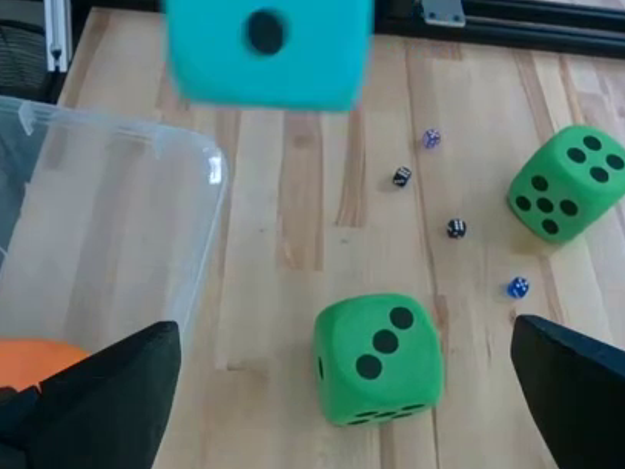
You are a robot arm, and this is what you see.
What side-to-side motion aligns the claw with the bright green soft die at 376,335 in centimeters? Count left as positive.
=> -3.4
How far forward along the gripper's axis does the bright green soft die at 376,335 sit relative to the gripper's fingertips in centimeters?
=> 20.6
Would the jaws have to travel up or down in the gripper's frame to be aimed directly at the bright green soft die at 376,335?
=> down
